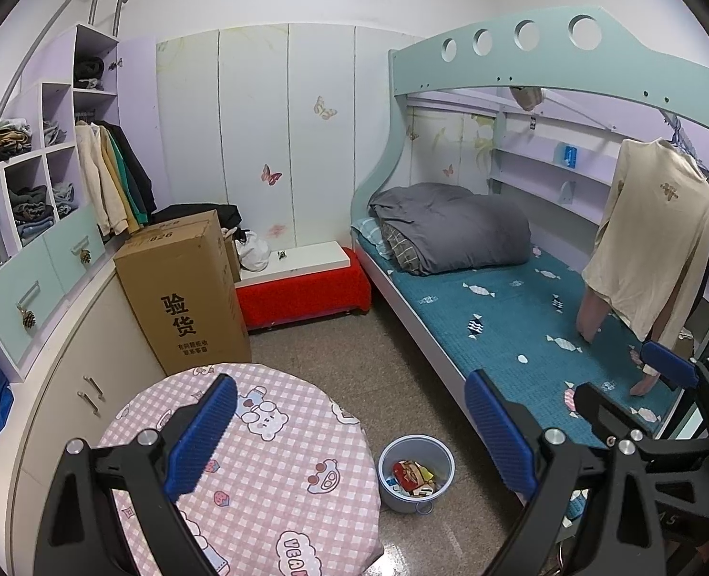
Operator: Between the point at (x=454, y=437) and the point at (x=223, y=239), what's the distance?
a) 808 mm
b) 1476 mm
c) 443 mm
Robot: b
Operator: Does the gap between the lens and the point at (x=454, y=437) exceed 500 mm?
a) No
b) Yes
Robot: b
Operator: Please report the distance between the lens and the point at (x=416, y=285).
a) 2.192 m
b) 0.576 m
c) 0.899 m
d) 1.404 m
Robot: d
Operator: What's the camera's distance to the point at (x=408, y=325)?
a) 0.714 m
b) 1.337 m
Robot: b
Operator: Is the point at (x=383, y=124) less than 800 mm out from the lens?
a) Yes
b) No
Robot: b
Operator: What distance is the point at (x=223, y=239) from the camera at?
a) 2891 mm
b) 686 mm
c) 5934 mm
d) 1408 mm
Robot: d
